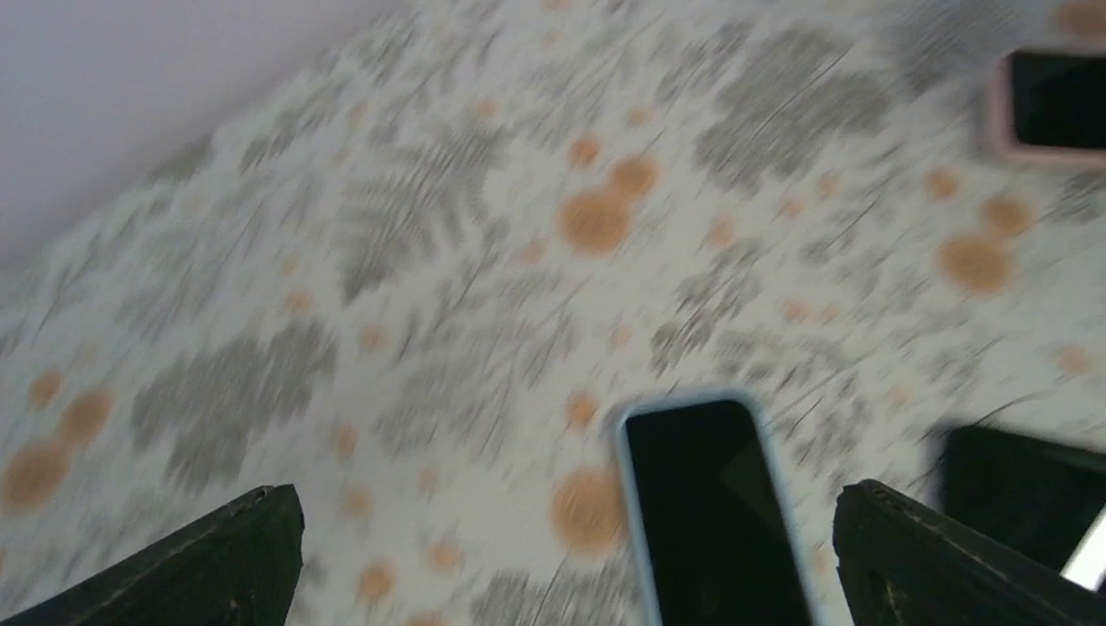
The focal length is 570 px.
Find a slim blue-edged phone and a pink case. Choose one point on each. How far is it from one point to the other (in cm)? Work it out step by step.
Slim blue-edged phone: pixel (720, 570), depth ≈ 26.3 cm
Pink case: pixel (1023, 155), depth ≈ 34.4 cm
Gap in the image plane ≈ 30.3 cm
Depth gap = 34.4 − 26.3 = 8.1 cm
Total distance = √(gap in the image plane² + depth gap²) = √(30.3² + 8.1²) = 31.4 cm
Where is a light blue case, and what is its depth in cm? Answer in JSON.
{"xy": [651, 404], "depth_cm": 29.7}
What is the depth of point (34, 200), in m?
0.379
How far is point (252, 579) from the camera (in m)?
0.082
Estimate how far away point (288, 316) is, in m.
0.351
